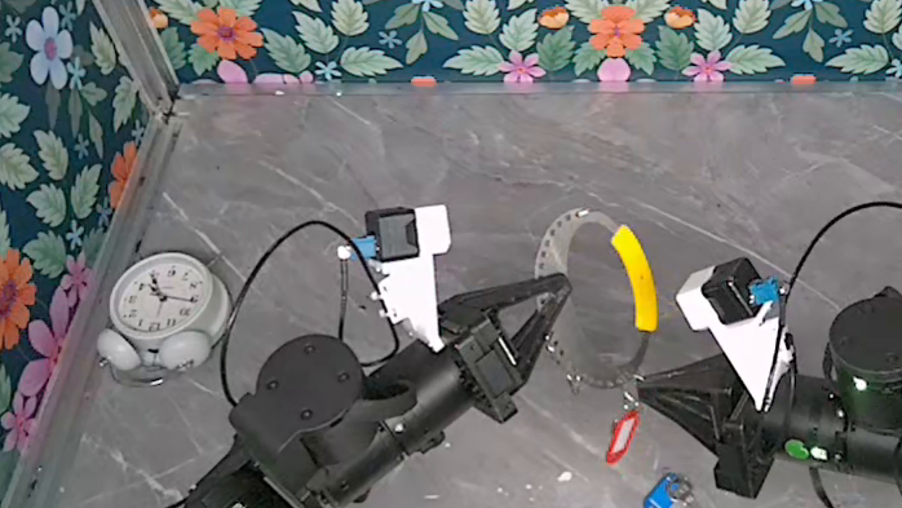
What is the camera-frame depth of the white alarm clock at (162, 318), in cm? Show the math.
Edge pixels: (143, 380), (181, 255)
Real span ≈ 13.4 cm
Apparent span = √((181 − 143)² + (380 − 255)²) = 131 px
Focal length ≈ 950 px
Distance = focal length × real span ÷ apparent span = 950 × 13.4 ÷ 131 = 97.2 cm
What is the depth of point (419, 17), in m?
1.184
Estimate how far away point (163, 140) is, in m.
1.218
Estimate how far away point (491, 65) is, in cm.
124.5
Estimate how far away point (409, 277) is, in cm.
59.3
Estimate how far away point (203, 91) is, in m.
1.270
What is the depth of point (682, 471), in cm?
90.9
